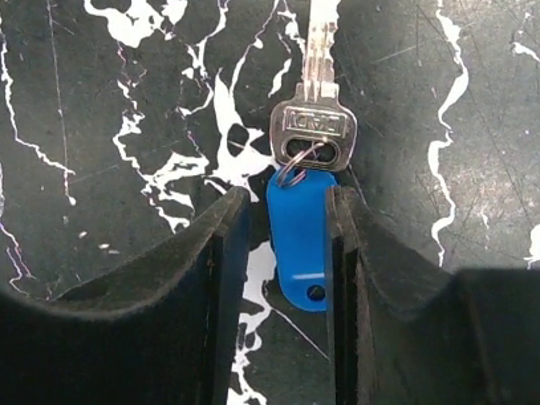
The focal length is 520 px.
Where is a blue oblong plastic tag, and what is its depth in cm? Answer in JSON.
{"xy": [296, 209], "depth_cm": 15.1}
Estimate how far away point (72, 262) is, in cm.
17.0
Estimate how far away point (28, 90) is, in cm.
15.8
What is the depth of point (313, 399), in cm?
17.5
